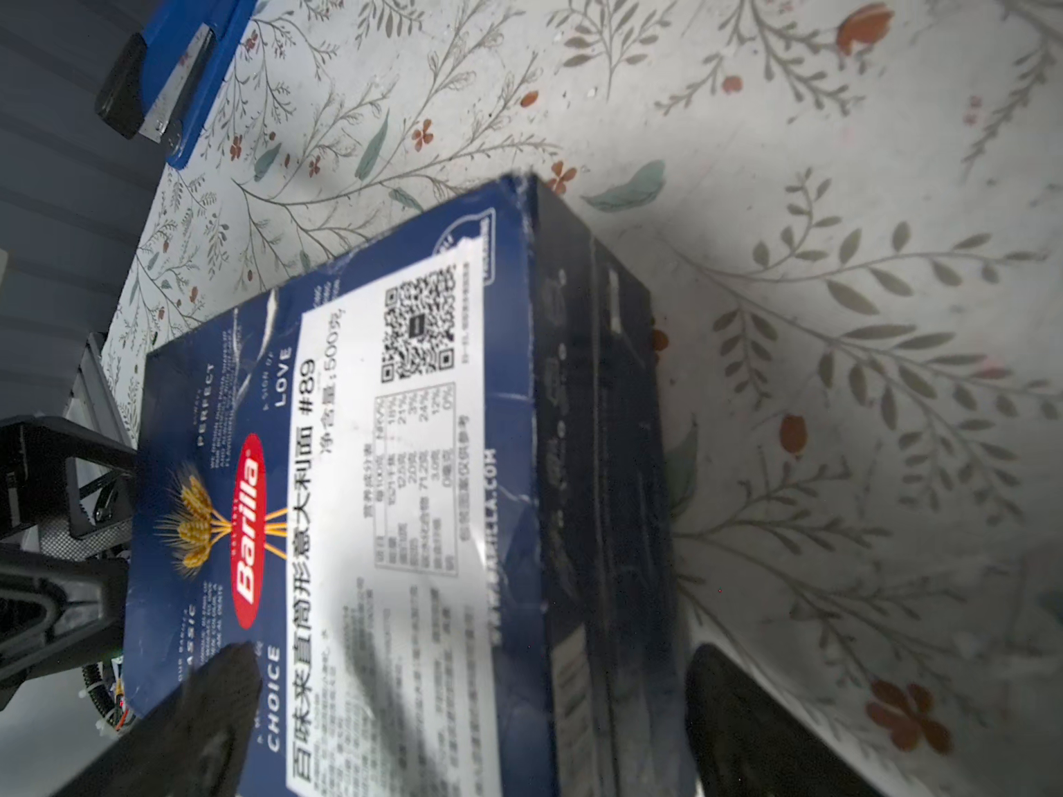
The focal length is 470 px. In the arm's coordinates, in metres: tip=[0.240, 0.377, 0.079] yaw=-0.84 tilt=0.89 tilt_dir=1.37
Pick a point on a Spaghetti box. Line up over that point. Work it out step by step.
Spaghetti box: at (401, 508)
Spot straight below the gripper: (466, 670)
Offset right in the image: about -0.009 m
Offset up in the image: about 0.030 m
Image right, in the arm's axes = (cos(yaw), sin(yaw)) = (cos(-0.84), sin(-0.84)) = (0.667, -0.745)
Image up, in the arm's axes = (-sin(yaw), cos(yaw)) = (0.745, 0.667)
Move = offset right * image right + offset up * image up = -0.009 * (0.667, -0.745) + 0.030 * (0.745, 0.667) = (0.016, 0.027) m
New position = tip + move = (0.240, 0.377) + (0.016, 0.027) = (0.256, 0.404) m
Distance to move = sqrt(0.016^2 + 0.027^2) = 0.031 m
Lined up already (within 0.02 m)? 0.031 >= 0.02, so no
